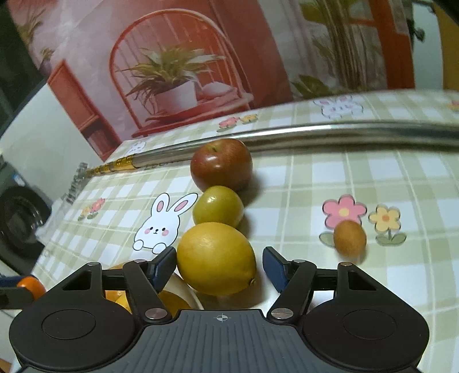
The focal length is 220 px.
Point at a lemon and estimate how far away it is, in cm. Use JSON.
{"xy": [215, 258], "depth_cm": 11.9}
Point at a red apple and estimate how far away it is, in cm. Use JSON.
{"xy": [220, 162], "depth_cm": 20.8}
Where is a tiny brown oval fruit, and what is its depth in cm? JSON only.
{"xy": [349, 237], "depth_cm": 13.1}
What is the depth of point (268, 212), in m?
0.21
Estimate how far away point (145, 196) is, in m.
0.32
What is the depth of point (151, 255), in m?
0.23
